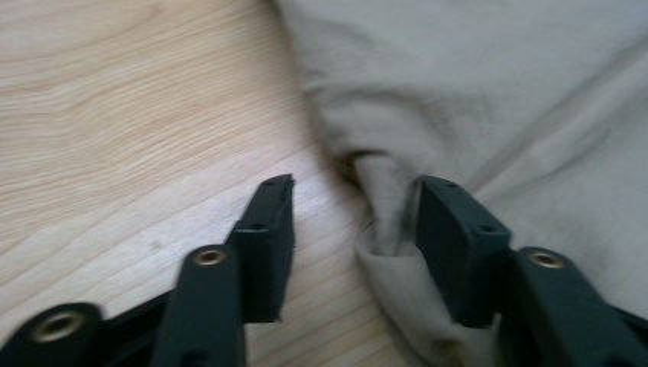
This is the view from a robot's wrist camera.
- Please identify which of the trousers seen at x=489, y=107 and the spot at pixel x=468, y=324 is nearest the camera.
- the spot at pixel x=468, y=324
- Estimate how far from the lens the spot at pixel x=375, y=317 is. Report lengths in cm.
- ~9.9 cm
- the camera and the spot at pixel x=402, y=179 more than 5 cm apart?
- yes
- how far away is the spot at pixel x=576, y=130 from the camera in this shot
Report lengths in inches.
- ~4.7 in
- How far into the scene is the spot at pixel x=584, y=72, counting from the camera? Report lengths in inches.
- ~5.5 in
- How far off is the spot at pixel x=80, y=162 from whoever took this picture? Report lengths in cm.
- ~12.0 cm
